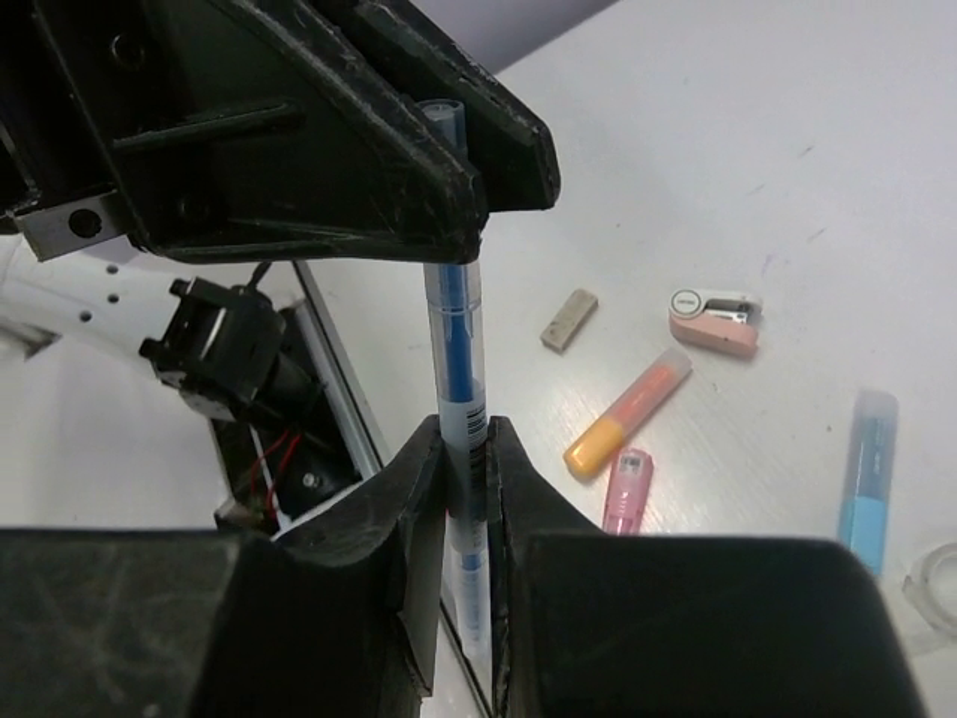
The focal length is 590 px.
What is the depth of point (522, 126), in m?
0.091
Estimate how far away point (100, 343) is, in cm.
38.1
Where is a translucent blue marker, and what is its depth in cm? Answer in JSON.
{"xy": [875, 410], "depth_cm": 37.5}
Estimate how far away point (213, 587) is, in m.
0.033
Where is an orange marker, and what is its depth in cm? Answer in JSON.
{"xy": [619, 422], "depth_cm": 41.6}
